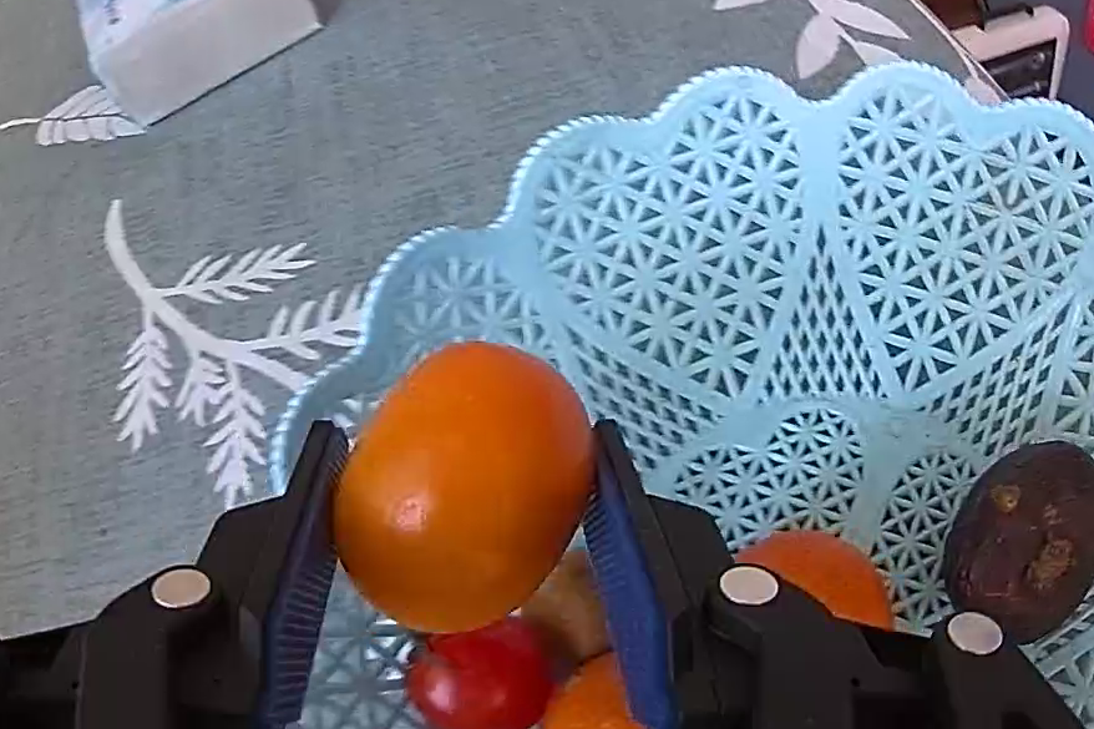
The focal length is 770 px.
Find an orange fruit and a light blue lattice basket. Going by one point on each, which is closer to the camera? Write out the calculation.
Orange fruit: at (462, 495), depth ≈ 9.4 cm
Light blue lattice basket: at (815, 309), depth ≈ 16.8 cm
Compare the depths: 9.4 < 16.8
Answer: orange fruit
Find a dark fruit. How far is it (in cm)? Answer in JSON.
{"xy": [1029, 535], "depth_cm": 10.7}
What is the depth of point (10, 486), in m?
0.208
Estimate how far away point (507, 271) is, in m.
0.166
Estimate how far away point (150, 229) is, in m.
0.262
